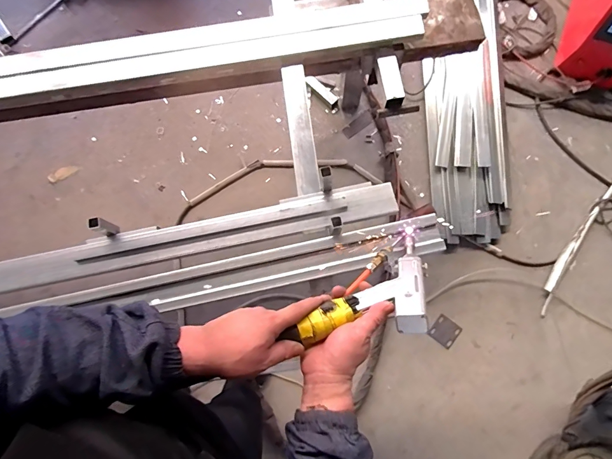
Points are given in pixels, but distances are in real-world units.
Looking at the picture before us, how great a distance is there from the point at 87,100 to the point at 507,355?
5.440ft

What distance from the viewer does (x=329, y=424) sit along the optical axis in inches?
16.41

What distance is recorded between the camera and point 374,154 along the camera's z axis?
5.167 feet

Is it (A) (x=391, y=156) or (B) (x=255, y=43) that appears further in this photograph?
(A) (x=391, y=156)

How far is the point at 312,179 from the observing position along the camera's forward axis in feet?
2.427

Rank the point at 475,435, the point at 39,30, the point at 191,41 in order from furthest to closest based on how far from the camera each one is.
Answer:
the point at 39,30 > the point at 475,435 > the point at 191,41

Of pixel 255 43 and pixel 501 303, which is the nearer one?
pixel 255 43

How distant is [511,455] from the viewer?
4.653ft

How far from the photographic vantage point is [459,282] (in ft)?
4.806

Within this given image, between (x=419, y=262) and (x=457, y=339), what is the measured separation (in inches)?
42.70

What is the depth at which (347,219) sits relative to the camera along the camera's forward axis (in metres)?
0.691

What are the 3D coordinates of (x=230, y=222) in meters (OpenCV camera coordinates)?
(-0.145, -0.013, 0.684)

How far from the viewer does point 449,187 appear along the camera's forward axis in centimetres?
150.7

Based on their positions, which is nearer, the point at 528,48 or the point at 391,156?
the point at 391,156

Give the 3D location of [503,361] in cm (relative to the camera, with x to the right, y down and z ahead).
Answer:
(78.5, 52.5, 141.3)

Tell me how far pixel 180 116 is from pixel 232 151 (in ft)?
0.952

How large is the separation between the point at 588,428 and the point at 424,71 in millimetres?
1596

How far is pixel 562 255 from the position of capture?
149.9 centimetres

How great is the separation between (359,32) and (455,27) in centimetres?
26.8

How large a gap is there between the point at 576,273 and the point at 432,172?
73.6 cm

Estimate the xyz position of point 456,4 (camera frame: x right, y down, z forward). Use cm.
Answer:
(38.0, -57.0, 89.8)

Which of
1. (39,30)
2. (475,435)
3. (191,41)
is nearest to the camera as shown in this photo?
(191,41)

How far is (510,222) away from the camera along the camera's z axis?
152.0 centimetres
